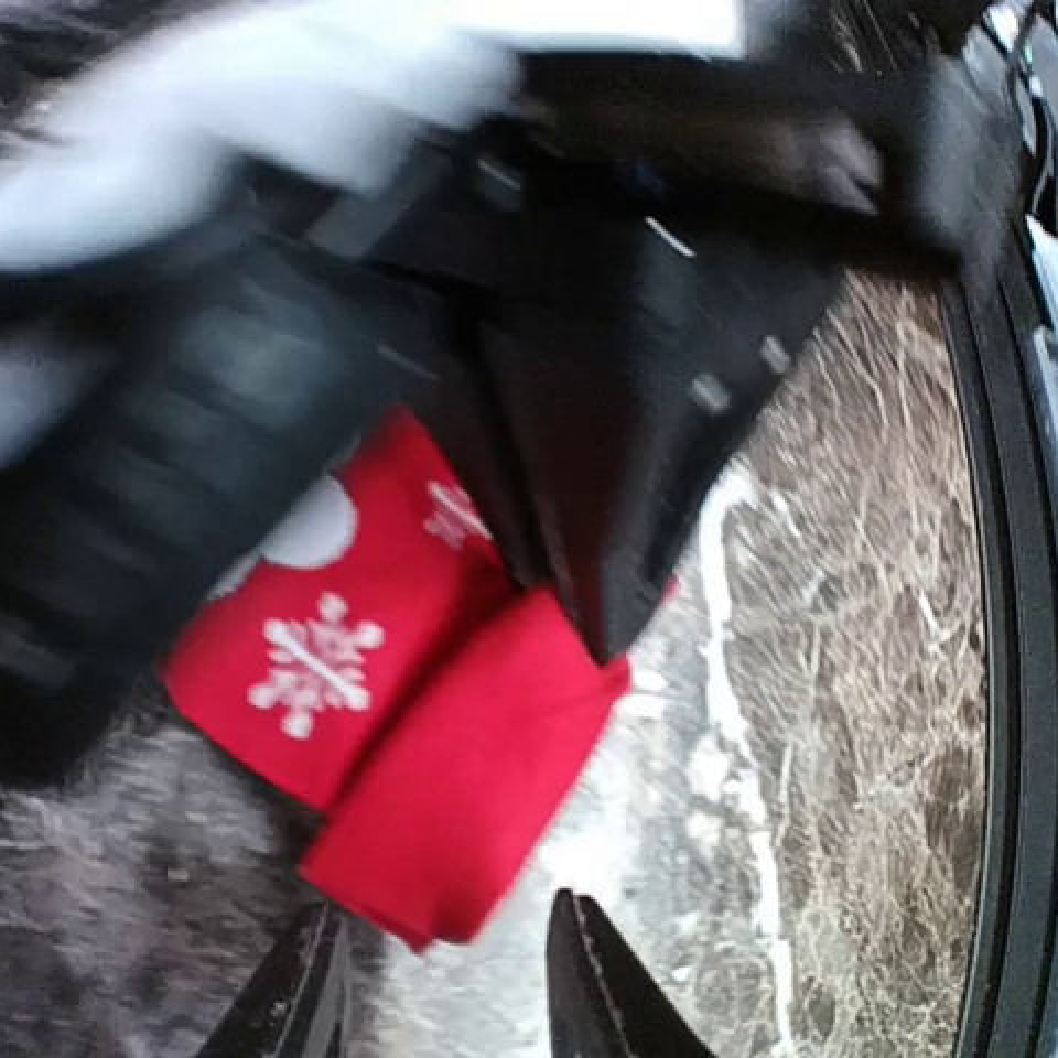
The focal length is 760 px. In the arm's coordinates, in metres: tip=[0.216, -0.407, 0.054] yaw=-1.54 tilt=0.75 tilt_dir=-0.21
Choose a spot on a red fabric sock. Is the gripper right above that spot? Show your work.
Red fabric sock: at (437, 825)
Going straight down, the gripper lands at: (421, 908)
Offset right in the image ≈ 0.002 m
Offset up in the image ≈ 0.013 m
Image right, in the arm's axes = (cos(yaw), sin(yaw)) = (cos(-1.54), sin(-1.54)) = (0.031, -1.000)
Image up, in the arm's axes = (-sin(yaw), cos(yaw)) = (1.000, 0.031)
Move = offset right × image right + offset up × image up = 0.002 × (0.031, -1.000) + 0.013 × (1.000, 0.031) = (0.013, -0.002) m
Goal = tip + move = (0.216, -0.407) + (0.013, -0.002) = (0.229, -0.409) m
Length of the move = √(0.013² + (-0.002)²) = 0.013 m
Lined up (within 0.02 m)? 0.013 < 0.02, so yes
